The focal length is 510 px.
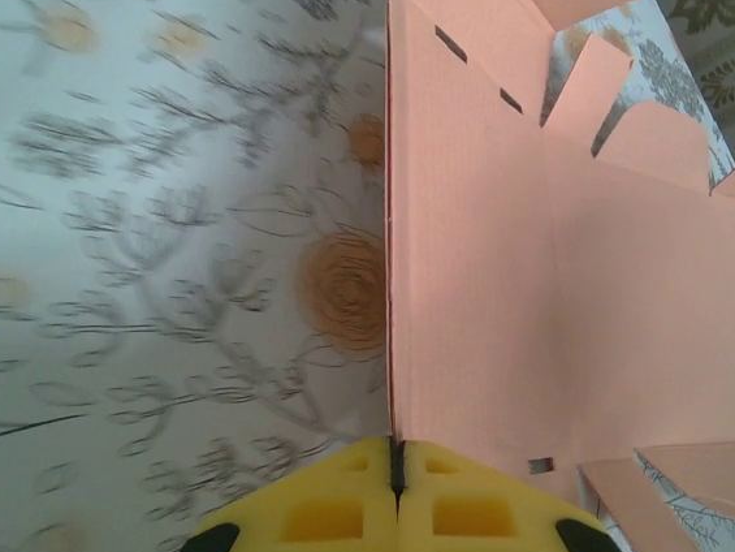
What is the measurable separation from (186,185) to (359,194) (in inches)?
2.21

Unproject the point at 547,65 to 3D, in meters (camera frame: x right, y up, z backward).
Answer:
(0.083, 0.097, -0.231)

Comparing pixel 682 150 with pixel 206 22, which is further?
pixel 682 150

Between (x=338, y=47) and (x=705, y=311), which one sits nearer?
(x=338, y=47)

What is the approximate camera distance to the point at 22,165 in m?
0.122

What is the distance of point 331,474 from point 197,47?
0.438ft

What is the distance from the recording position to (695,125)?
0.920 ft

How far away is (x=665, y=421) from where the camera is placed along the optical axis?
0.723ft

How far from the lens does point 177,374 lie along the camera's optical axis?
12.8 cm

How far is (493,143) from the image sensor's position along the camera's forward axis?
0.190 metres

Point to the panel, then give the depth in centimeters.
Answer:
[578,280], 21.4 centimeters

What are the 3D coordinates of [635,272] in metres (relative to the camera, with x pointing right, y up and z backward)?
(0.128, 0.002, -0.237)

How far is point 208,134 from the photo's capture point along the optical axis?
0.488 feet

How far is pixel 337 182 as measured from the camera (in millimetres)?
168

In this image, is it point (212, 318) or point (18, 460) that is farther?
point (212, 318)

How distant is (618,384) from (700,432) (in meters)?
0.058

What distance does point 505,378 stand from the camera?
16.4 centimetres

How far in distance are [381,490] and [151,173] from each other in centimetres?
10.6
